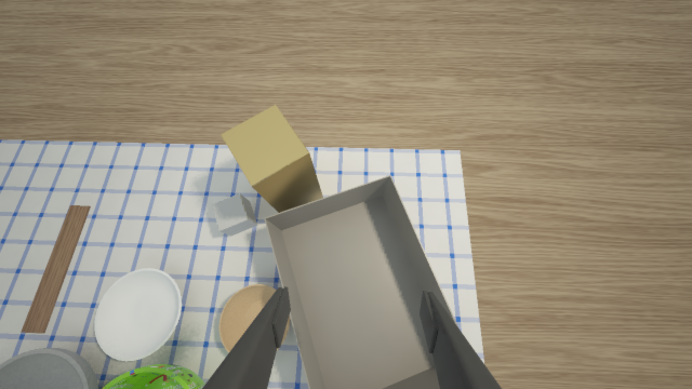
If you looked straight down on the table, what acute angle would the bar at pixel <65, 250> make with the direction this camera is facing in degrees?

5

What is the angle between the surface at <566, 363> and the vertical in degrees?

90

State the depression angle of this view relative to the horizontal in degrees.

72

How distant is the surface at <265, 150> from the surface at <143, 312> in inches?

11.8

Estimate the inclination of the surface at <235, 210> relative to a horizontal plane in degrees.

0

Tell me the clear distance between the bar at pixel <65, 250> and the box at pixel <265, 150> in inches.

10.9

